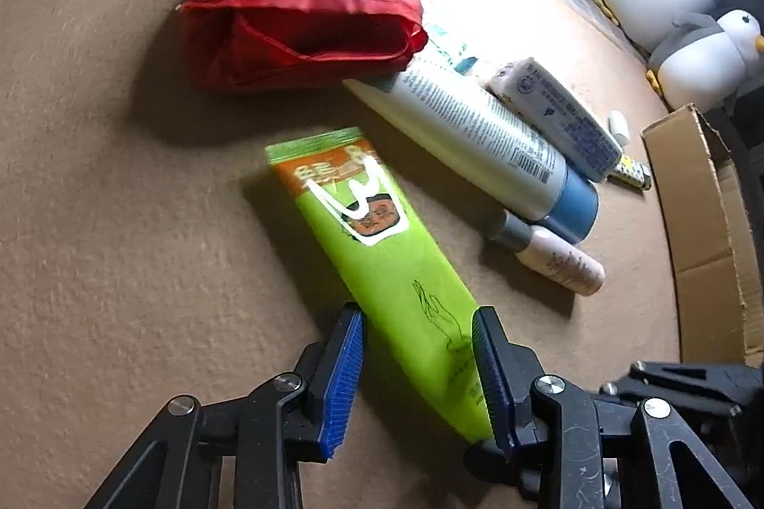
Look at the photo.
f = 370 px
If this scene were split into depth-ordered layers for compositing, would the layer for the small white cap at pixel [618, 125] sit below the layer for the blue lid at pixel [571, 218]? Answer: yes
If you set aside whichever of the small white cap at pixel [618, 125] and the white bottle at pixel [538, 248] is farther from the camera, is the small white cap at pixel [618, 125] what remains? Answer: no
